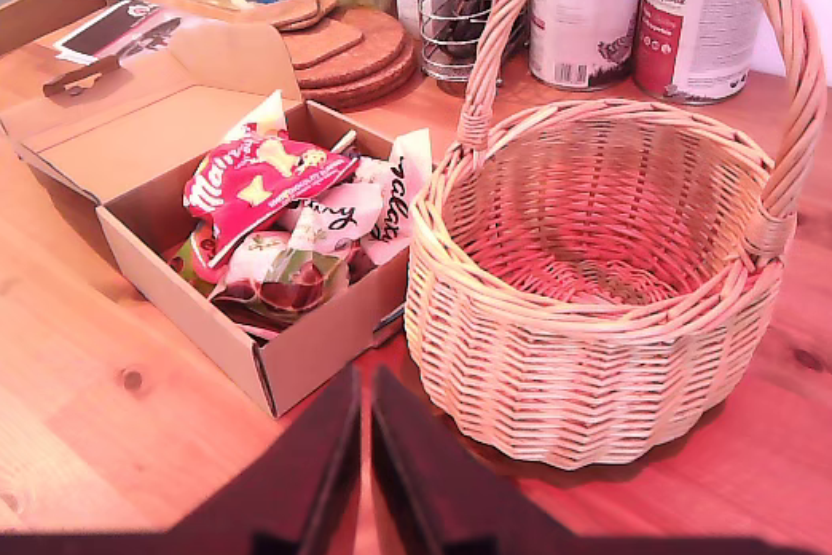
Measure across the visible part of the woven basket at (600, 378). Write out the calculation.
Real span ≈ 16.5 cm
Edges: (459, 122), (784, 252)
Span in the image = √((784 - 459)² + (252 - 122)²) = 350 px
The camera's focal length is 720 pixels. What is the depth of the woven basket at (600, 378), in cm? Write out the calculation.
Distance = focal length × real span / span in the image = 720 × 16.5 / 350 = 33.9 cm
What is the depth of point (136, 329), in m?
0.512
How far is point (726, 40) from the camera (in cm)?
61.8
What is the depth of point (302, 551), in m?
0.075
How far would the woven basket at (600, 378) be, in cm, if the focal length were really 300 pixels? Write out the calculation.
Distance = focal length × real span / span in the image = 300 × 16.5 / 350 = 14.1 cm
